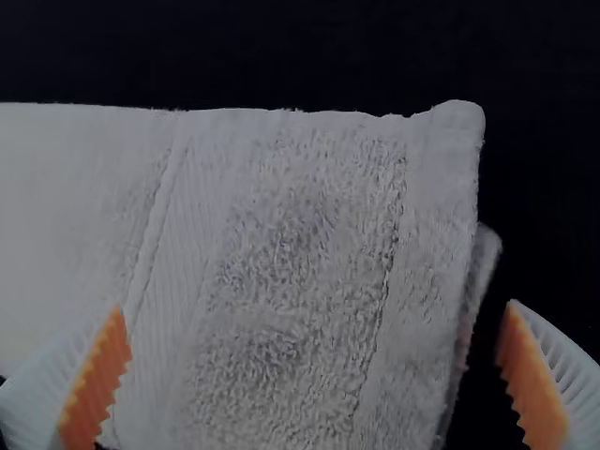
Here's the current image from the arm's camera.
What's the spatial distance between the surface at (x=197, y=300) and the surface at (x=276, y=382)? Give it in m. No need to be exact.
It's about 0.03 m.
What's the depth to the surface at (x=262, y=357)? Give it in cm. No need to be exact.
11 cm from the camera.
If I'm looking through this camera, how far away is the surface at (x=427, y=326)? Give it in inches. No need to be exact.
That's 4 in.
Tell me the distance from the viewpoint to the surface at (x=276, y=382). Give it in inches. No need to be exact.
I'd say 4 in.
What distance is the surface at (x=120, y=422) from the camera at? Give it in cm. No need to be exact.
Somewhere near 13 cm.
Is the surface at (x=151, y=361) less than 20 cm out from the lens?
Yes.
